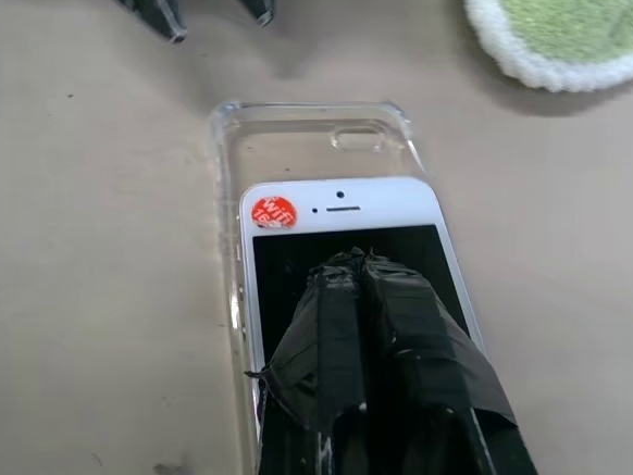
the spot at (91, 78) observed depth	11.9 centimeters.
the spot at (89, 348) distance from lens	9.4 centimeters.
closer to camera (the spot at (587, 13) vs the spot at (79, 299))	The spot at (79, 299).
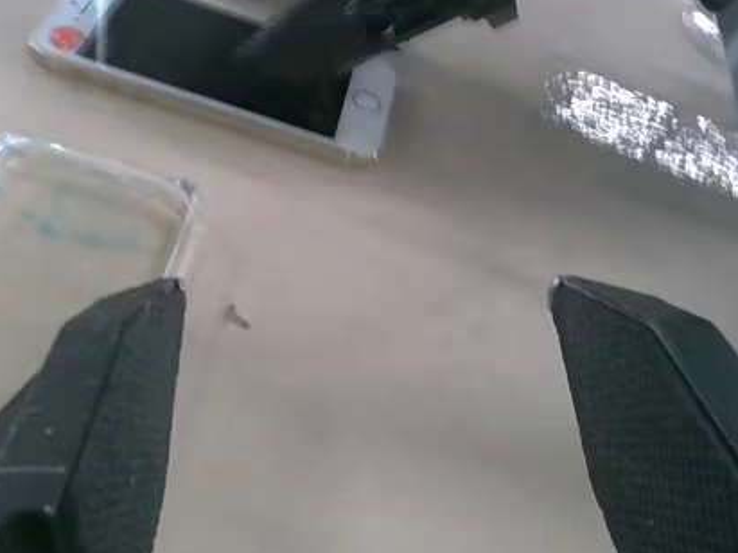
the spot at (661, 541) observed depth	7.4 centimeters.
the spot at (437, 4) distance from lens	20.9 centimeters.
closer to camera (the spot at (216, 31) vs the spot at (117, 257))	The spot at (117, 257).
